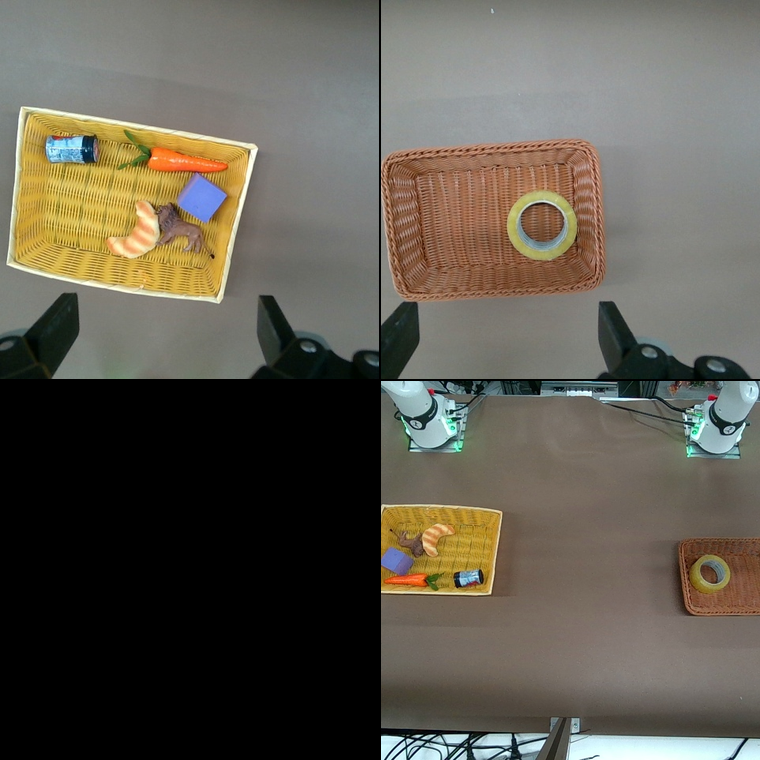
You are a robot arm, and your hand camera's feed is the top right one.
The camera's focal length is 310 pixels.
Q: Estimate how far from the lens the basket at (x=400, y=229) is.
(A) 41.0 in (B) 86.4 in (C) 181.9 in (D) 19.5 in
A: (D)
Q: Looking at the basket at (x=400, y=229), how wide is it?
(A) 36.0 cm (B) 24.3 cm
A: (B)
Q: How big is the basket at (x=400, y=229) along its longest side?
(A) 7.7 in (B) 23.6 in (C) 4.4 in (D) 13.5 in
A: (D)
